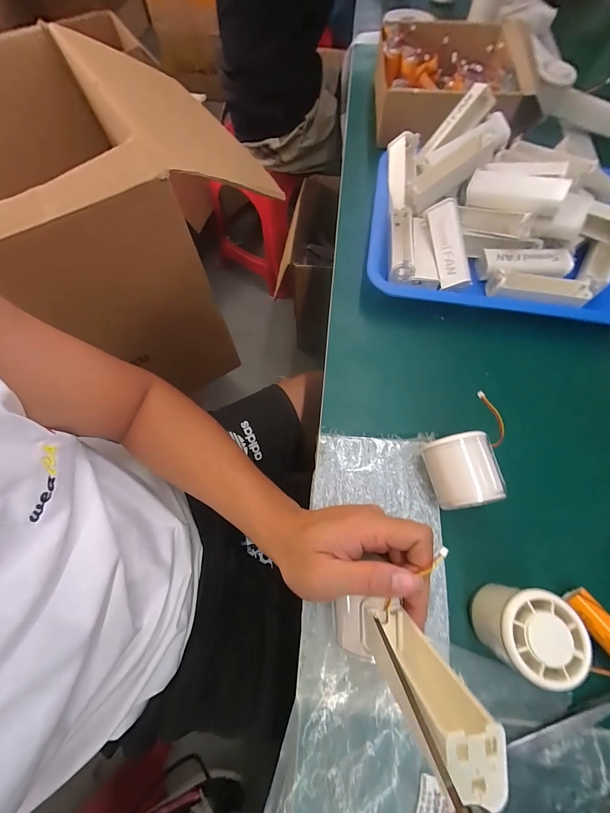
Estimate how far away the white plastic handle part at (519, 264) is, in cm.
39.6
